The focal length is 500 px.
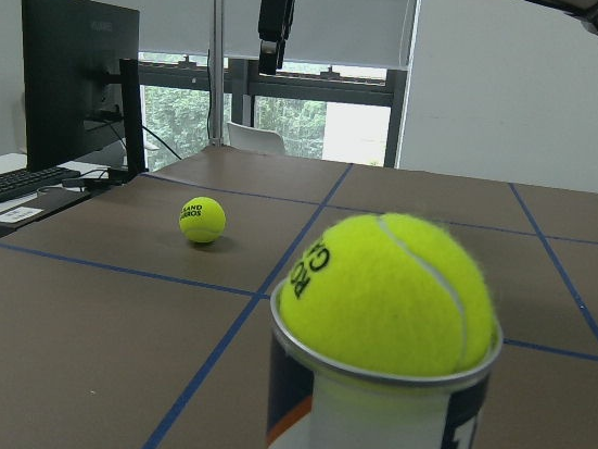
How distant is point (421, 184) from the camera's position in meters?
1.183

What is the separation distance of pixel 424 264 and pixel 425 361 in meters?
0.027

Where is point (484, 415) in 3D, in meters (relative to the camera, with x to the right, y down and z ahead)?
(0.163, 0.168, 0.442)

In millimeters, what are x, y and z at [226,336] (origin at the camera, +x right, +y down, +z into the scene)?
(-76, 118, 527)

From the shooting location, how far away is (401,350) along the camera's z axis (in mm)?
138

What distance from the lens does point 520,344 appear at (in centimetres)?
56.0

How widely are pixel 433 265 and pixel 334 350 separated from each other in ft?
0.123

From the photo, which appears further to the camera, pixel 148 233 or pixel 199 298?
pixel 148 233

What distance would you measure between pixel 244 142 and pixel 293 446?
209.7 centimetres

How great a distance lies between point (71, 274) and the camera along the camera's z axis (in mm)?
631

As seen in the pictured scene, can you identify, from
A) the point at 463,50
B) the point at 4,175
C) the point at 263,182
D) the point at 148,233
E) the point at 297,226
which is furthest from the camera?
the point at 463,50

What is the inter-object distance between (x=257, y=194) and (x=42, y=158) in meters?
0.408

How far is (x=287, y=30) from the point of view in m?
0.605

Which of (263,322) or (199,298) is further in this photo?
(199,298)

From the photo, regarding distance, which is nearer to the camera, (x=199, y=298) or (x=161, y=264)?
(x=199, y=298)

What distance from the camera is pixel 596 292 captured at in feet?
2.298

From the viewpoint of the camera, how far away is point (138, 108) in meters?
1.144

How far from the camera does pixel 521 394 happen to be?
1.560ft

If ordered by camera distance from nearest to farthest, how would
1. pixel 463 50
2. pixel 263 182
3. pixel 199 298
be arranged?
pixel 199 298 < pixel 263 182 < pixel 463 50

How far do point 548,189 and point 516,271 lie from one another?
580 millimetres

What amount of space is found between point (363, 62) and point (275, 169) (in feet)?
4.627

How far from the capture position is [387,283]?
0.464 feet

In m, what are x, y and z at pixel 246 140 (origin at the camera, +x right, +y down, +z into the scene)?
(-0.226, -0.363, 2.192)
